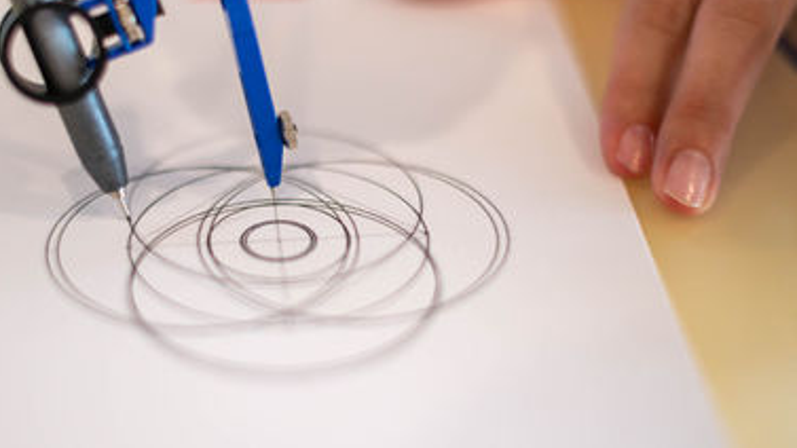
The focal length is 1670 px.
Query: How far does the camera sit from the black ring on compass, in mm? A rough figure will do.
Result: 351 millimetres
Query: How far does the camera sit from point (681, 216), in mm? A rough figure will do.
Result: 393 millimetres
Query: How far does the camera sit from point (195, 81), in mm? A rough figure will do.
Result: 441 millimetres
